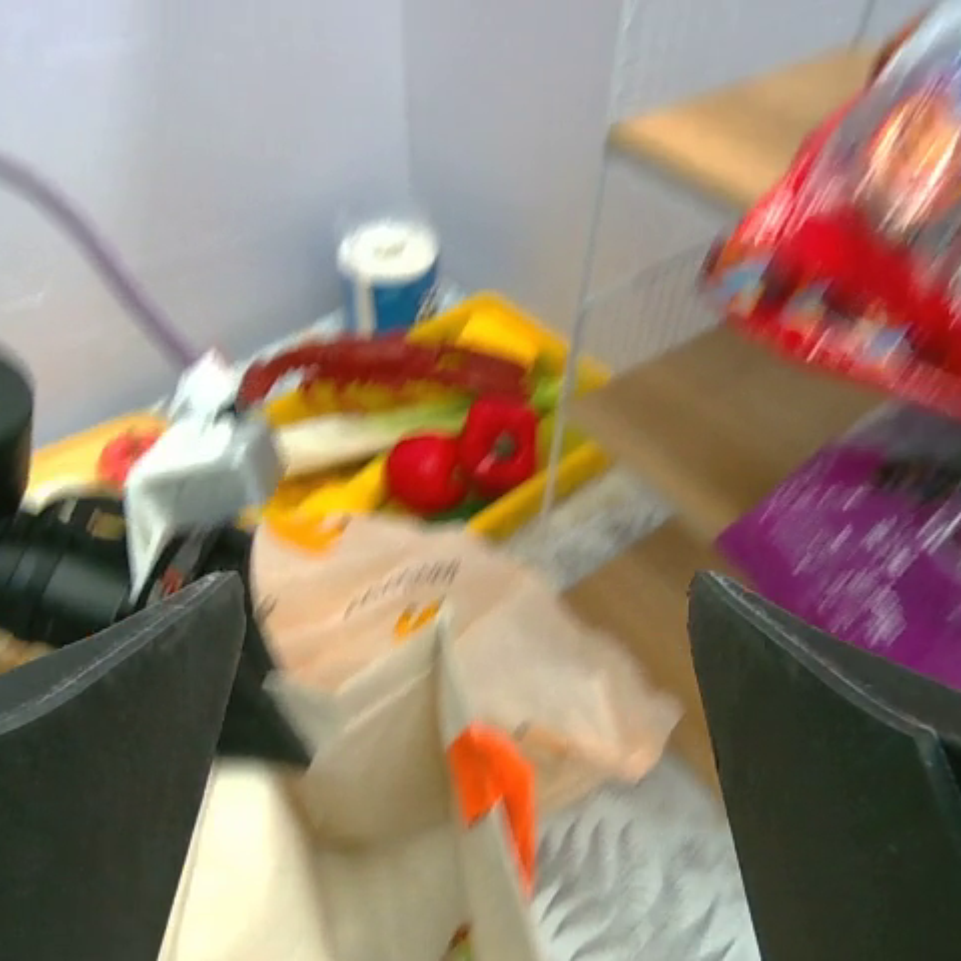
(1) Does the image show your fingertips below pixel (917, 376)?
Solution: Yep.
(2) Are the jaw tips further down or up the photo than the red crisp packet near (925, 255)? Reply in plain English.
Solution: In the photo, the jaw tips appear further down.
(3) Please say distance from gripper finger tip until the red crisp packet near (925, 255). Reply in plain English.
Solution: Distance from the fingertips to the red crisp packet near (925, 255): 184 millimetres.
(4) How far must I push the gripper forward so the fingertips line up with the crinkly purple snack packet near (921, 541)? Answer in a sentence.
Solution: Along where the gripper points, the separation between its tips and the crinkly purple snack packet near (921, 541) is 111 millimetres.
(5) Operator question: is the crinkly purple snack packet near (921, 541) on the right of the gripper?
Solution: yep
